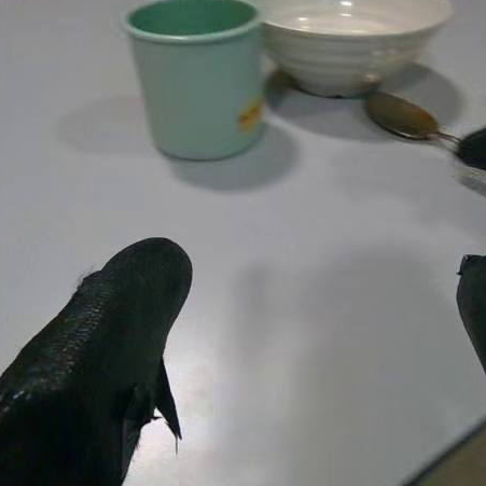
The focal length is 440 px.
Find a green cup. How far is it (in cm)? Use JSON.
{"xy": [194, 43], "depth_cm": 24.5}
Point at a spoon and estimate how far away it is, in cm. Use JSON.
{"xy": [403, 119], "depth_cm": 32.8}
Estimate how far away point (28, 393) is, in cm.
5.5
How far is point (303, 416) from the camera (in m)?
0.176
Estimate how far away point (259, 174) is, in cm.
28.8
